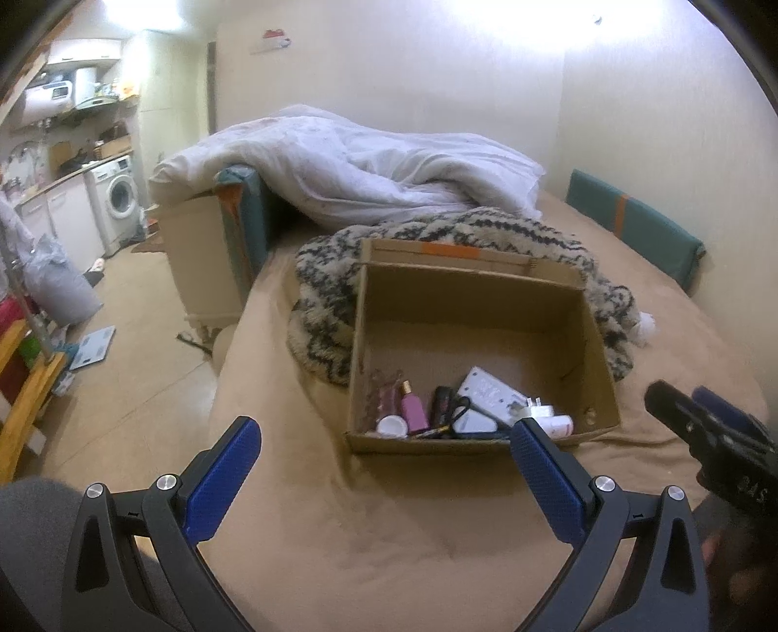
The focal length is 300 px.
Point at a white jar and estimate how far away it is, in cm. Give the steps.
Location: (391, 425)
Opposite edges: (376, 426), (407, 426)
Apparent size = 407 - 376 = 31 px
Real size ≈ 2.8 cm
Distance from the camera = focal length * real size / apparent size = 300 * 2.8 / 31 = 27.1 cm
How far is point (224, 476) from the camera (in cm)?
7.9
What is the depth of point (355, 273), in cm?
44.7
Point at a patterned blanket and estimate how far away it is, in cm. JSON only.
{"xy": [321, 302], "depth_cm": 38.1}
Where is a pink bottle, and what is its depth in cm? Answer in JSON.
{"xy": [414, 410], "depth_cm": 32.2}
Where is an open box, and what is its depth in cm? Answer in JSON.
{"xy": [479, 445], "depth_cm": 24.1}
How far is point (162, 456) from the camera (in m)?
0.663
